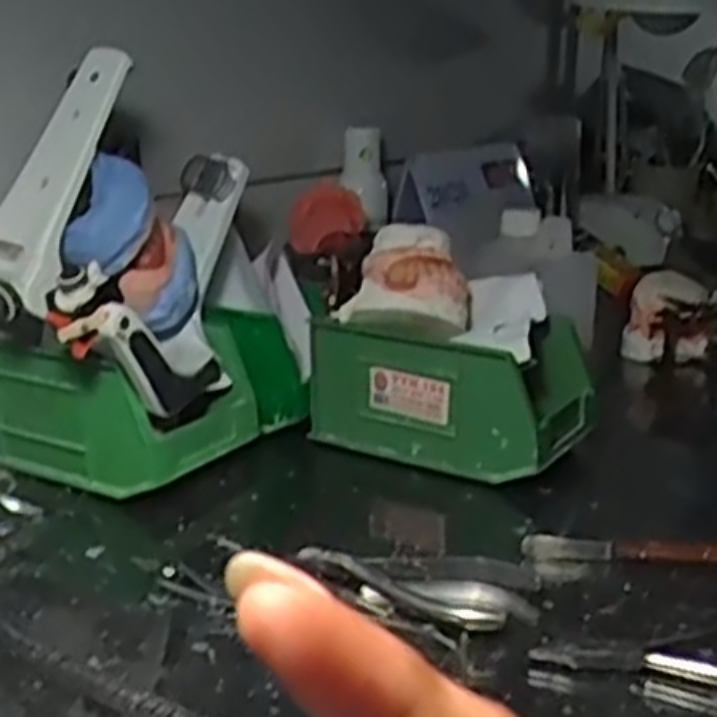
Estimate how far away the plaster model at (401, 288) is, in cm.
65.6
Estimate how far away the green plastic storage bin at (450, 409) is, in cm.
67.6
